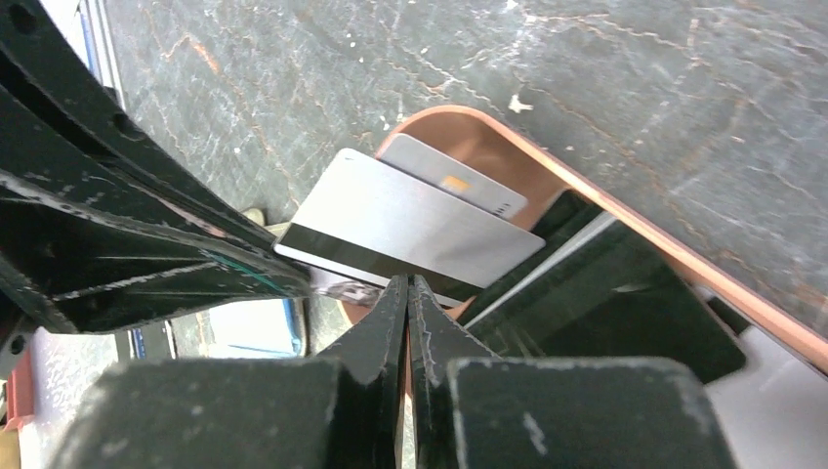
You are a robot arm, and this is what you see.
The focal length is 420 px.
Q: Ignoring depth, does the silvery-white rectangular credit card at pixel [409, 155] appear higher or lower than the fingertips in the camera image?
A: higher
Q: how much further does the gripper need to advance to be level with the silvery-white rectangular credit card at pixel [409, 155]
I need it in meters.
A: 0.017 meters
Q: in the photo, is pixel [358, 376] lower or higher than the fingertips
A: lower
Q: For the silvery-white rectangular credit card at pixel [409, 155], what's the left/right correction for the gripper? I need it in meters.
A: 0.001 meters right
